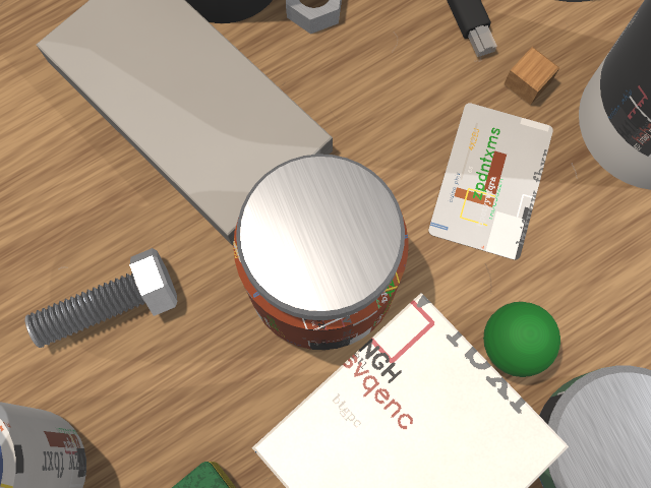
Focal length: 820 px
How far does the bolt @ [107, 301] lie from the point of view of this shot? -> 44.0 centimeters
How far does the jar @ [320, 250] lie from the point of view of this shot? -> 37.0 centimeters
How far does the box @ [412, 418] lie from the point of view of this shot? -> 24.4 centimeters
